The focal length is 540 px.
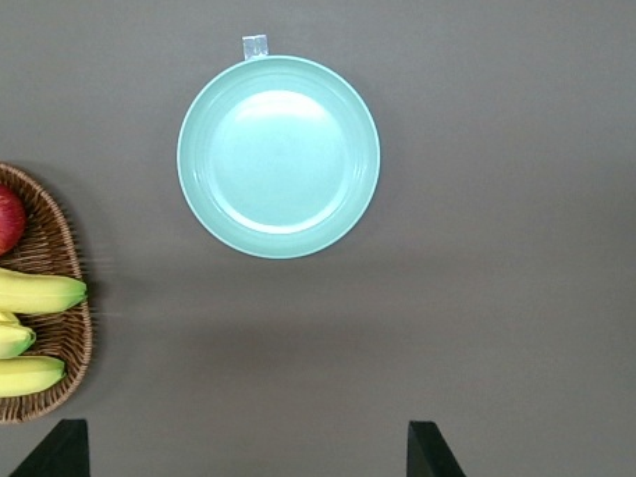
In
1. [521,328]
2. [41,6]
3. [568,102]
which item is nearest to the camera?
[41,6]

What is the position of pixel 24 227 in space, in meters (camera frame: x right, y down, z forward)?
(-0.292, -0.011, 0.516)

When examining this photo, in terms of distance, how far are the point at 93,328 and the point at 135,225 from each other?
121 mm

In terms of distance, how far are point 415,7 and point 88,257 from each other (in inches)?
16.39

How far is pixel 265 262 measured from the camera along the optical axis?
561 mm

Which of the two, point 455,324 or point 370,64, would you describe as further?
point 455,324

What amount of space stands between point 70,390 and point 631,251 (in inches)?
23.56

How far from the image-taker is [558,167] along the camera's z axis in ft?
1.849

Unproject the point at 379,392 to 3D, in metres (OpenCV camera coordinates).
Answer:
(0.065, 0.167, 0.591)

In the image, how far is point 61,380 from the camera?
54.1 centimetres

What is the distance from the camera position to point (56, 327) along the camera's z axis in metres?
0.549

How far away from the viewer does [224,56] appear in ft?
1.723

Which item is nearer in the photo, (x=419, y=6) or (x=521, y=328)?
(x=419, y=6)

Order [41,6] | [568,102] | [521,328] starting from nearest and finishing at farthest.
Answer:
[41,6] → [568,102] → [521,328]

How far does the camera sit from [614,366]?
603 millimetres

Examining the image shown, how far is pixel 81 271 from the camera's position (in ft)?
1.806

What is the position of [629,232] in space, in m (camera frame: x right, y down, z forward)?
(0.324, -0.006, 0.580)

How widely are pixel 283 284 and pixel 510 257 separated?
0.239m

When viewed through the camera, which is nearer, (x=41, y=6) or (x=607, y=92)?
(x=41, y=6)

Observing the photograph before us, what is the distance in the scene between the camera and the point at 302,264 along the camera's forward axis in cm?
56.4

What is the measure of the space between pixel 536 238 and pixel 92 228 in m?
0.461

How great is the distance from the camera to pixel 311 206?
54.9cm

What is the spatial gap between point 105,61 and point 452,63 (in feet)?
1.133
